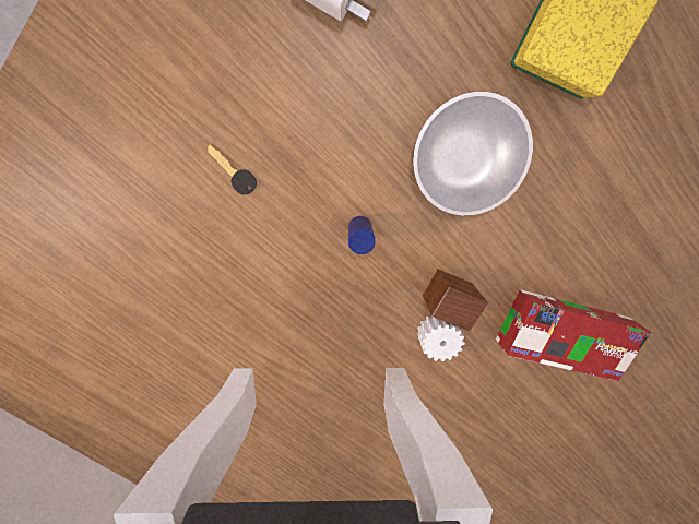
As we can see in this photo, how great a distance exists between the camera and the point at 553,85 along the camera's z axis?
10.66 inches

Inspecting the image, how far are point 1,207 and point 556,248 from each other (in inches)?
20.13

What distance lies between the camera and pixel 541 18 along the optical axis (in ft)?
0.786

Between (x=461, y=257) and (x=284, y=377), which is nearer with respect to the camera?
(x=461, y=257)

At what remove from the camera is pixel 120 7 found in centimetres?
25.4

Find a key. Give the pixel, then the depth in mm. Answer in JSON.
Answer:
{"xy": [236, 175], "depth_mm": 294}

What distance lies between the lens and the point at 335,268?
0.329 m

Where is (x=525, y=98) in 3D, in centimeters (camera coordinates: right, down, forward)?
(14.3, -13.2, 27.6)

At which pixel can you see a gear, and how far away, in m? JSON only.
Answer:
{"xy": [439, 338], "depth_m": 0.330}

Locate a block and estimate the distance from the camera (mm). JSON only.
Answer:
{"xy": [453, 300], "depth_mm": 294}

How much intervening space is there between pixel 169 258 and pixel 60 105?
0.484 feet

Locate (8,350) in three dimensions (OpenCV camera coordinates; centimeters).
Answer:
(-36.4, 9.5, 36.3)

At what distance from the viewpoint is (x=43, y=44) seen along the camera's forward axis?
0.860ft

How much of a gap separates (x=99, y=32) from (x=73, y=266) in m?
0.207

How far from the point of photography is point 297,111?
0.279 metres

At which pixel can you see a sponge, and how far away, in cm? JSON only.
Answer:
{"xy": [580, 42], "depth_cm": 24.0}

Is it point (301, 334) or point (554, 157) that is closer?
point (554, 157)

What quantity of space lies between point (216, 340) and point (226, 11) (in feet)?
0.960

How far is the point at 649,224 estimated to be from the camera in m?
0.313

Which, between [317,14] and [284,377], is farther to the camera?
[284,377]

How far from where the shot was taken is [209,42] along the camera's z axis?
262 millimetres

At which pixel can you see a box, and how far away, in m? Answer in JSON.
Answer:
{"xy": [570, 335], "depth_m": 0.322}

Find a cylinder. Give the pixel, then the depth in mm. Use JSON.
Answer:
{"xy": [360, 235], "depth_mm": 269}
